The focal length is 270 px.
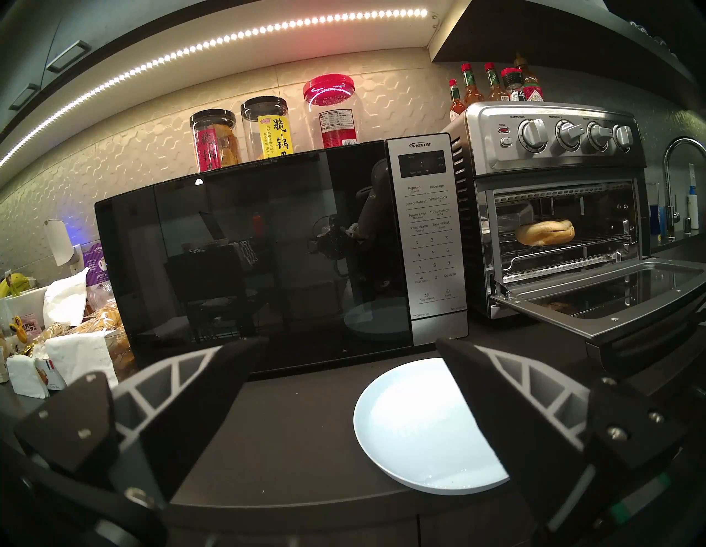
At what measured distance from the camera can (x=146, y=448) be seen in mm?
53

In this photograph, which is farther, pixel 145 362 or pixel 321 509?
pixel 145 362

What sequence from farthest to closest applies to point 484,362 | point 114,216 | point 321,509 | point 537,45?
point 537,45 → point 114,216 → point 321,509 → point 484,362

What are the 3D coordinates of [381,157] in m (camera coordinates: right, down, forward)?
(0.038, -0.148, 0.338)

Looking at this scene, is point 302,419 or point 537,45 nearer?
point 302,419

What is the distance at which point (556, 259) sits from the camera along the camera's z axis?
487 mm

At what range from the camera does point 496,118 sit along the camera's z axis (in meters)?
0.345

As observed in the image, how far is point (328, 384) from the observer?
0.354 m

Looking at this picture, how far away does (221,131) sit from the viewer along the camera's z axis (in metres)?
0.507

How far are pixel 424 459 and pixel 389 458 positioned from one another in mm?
31

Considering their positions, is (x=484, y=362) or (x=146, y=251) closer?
(x=484, y=362)

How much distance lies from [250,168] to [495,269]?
0.373 m

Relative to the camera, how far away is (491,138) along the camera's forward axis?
0.349m

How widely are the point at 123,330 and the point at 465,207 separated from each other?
56.9 cm

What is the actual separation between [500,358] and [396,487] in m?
0.185

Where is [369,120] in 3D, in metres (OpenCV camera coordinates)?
(0.048, -0.405, 0.693)

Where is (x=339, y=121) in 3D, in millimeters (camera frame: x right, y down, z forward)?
(-25, -317, 548)

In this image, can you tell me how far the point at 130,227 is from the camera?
0.334 m

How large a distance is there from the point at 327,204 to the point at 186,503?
0.351m

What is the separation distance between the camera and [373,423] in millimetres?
260

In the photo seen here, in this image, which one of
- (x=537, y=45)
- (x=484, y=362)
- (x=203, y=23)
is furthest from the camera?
(x=537, y=45)

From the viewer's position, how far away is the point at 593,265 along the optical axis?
0.479m

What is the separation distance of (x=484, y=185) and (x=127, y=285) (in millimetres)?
538
